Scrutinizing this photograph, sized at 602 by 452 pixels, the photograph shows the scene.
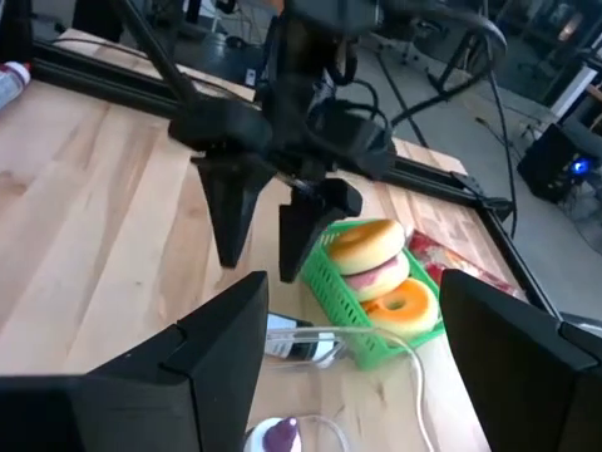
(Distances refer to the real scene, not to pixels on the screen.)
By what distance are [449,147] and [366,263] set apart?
3.077 meters

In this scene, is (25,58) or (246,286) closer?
(246,286)

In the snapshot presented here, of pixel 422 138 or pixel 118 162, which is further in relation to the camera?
pixel 422 138

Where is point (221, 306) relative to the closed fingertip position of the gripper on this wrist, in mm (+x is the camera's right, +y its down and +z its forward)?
(-33, -1, -25)

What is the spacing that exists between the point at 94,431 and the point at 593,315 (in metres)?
2.795

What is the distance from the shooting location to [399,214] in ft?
2.011

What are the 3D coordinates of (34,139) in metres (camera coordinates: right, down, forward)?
(-0.288, -0.093, 0.456)

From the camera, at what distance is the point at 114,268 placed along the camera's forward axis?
37.3cm

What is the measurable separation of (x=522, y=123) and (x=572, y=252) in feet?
7.296

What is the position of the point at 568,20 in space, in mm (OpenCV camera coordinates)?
(2896, -2215, 4183)

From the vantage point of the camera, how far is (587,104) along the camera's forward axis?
3.220 meters

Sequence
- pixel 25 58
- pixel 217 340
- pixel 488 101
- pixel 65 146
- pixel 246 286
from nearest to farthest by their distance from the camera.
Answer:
pixel 217 340 < pixel 246 286 < pixel 65 146 < pixel 25 58 < pixel 488 101

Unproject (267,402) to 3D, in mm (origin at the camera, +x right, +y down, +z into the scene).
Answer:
(-26, 141, 330)

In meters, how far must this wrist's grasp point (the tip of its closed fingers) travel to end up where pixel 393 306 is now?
0.310

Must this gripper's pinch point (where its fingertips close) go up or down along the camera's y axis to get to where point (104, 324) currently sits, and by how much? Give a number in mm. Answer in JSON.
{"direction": "down", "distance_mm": 60}

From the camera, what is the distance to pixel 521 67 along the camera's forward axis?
458.4cm

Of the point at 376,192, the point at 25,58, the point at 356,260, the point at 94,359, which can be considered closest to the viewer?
the point at 94,359

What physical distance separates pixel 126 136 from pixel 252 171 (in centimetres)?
32.2

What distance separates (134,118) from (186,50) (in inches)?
84.28

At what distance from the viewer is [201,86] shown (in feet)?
2.204

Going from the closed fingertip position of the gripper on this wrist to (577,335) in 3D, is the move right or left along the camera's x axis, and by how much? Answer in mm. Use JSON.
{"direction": "right", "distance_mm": 30}

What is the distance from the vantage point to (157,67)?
1.748 ft

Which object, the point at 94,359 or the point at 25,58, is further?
the point at 25,58

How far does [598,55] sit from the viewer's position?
369.1 centimetres

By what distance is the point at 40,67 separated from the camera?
530mm

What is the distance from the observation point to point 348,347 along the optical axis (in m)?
0.382

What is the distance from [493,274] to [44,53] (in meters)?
0.686
